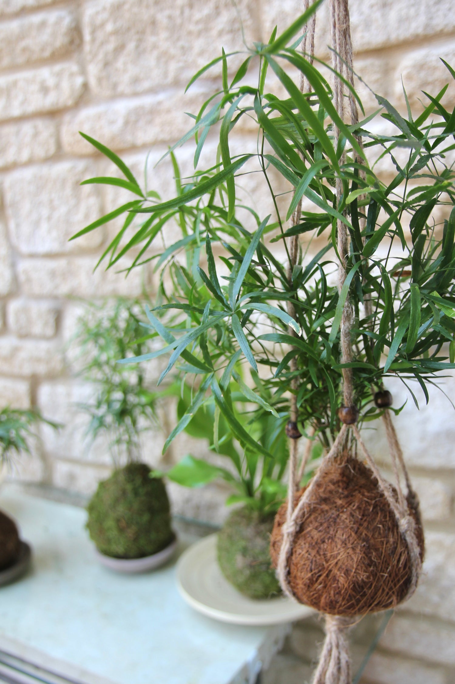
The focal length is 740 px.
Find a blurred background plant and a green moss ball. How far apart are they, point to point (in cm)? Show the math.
Blurred background plant: pixel (114, 378), depth ≈ 92.0 cm
Green moss ball: pixel (130, 513), depth ≈ 84.0 cm
Offset across the image ≈ 15.4 cm
Depth offset = 92.0 - 84.0 = 8.0 cm
Distance = √(offset across the image² + depth offset²) = √(15.4² + 8.0²) = 17.4 cm
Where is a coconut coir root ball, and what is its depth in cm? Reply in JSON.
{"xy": [347, 544], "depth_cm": 58.6}
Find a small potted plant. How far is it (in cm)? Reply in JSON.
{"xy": [123, 424], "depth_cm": 86.6}
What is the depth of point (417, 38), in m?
0.731
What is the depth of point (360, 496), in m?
0.600
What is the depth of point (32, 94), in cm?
94.4
